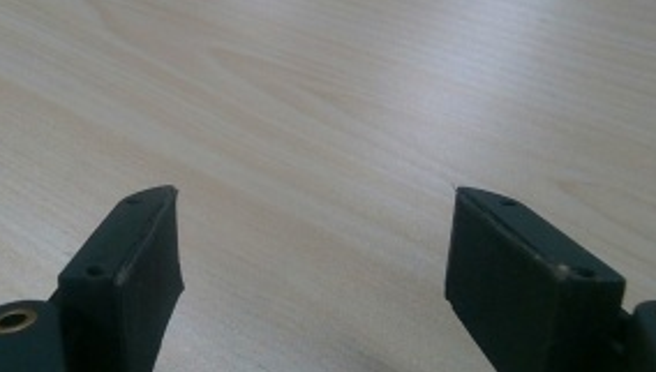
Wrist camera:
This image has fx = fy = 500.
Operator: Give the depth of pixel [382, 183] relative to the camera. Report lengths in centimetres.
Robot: 17.1 centimetres
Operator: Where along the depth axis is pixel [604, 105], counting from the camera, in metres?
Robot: 0.216 metres
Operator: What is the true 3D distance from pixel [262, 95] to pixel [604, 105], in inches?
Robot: 5.4 inches
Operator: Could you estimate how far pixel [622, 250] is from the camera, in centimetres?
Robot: 16.1 centimetres
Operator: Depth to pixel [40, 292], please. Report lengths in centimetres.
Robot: 12.7 centimetres
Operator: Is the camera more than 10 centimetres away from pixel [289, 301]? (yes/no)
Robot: yes
